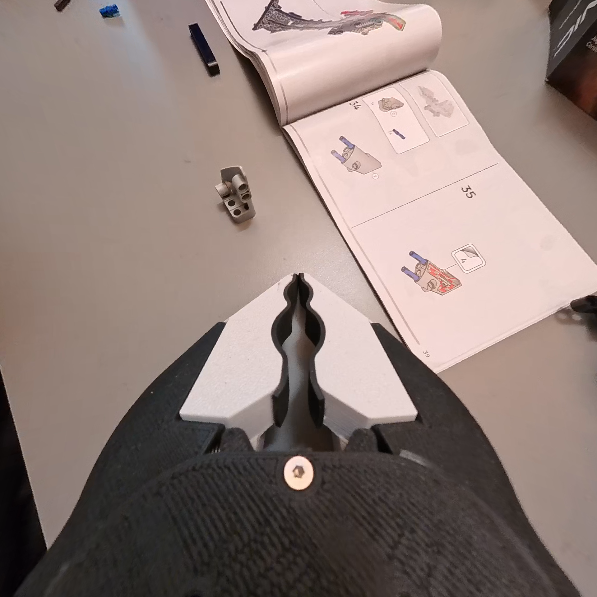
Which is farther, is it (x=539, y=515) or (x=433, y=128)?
(x=433, y=128)

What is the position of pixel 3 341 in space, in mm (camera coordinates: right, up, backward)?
(-176, -26, -149)

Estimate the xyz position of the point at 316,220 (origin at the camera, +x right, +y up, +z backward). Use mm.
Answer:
(12, 52, -167)

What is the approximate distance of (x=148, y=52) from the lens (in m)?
0.21

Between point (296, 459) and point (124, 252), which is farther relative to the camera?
point (124, 252)

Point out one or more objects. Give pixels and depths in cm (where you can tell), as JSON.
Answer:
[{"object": "bar", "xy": [203, 48], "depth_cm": 20.2}, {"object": "open instruction booklet", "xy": [420, 193], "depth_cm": 16.8}, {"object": "grey lego assembly", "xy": [235, 195]}]

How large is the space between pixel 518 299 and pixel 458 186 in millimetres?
82

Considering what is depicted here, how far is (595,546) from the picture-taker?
11.5 centimetres

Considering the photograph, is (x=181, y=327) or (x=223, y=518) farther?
(x=181, y=327)

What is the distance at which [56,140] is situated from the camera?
190mm

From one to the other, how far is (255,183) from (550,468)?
23.2cm

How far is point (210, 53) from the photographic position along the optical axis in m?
0.20

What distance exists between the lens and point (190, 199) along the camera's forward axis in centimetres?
17.3

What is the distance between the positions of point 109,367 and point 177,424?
113 millimetres

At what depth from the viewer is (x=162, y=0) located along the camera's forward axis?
0.755 feet

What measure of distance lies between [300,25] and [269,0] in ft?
0.18

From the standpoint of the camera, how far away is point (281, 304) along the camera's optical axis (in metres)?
0.10

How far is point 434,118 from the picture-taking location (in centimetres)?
18.2
